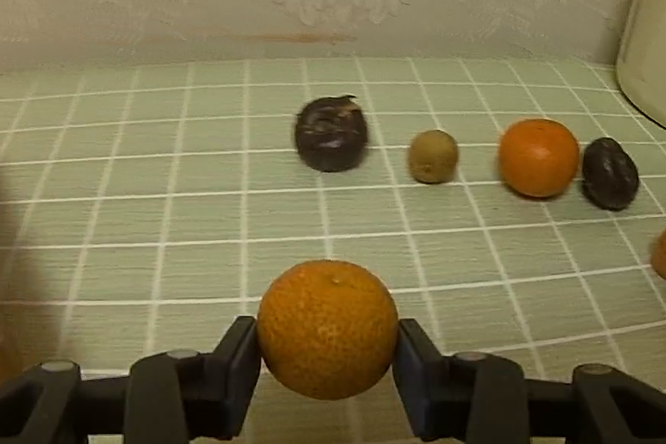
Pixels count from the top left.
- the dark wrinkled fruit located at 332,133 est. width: 3.8 centimeters
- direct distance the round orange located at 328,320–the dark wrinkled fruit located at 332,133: 16.5 centimeters
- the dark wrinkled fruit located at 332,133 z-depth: 28.7 centimeters
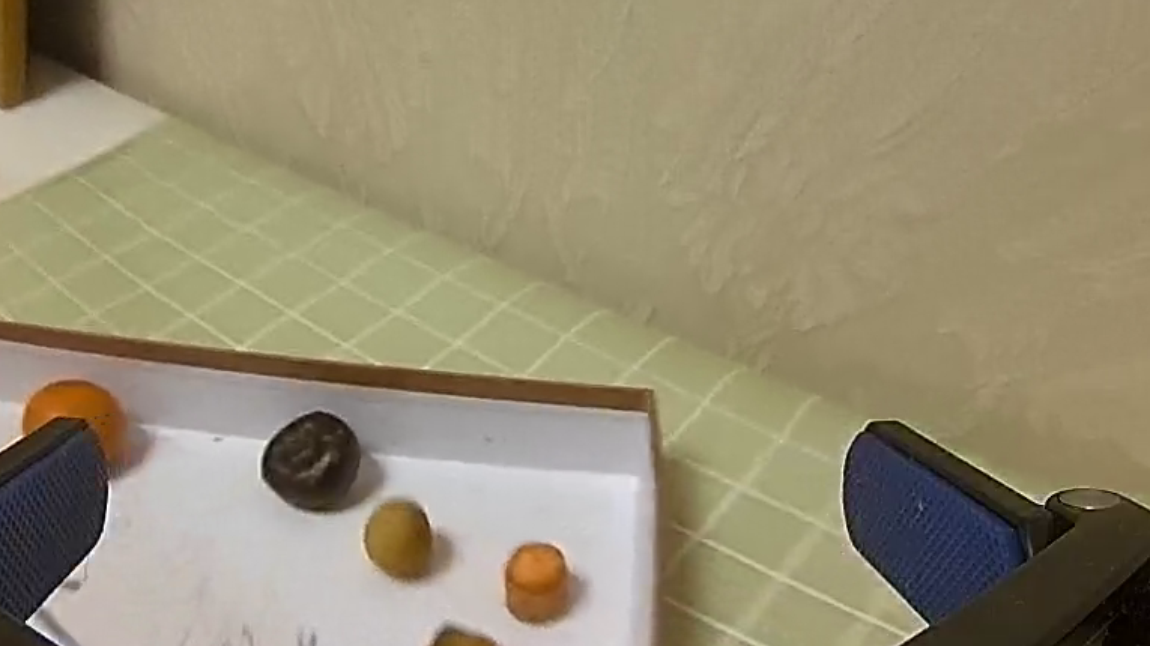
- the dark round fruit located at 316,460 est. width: 3.7 centimeters
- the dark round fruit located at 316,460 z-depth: 41.7 centimeters
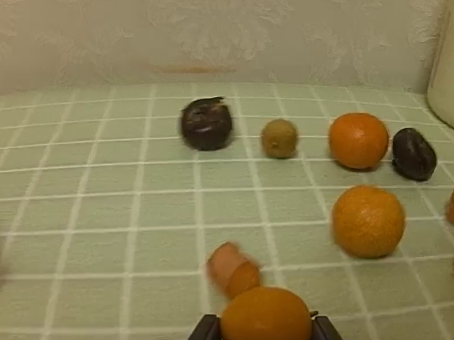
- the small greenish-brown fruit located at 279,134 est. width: 2.4 centimeters
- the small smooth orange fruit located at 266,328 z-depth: 13.7 centimeters
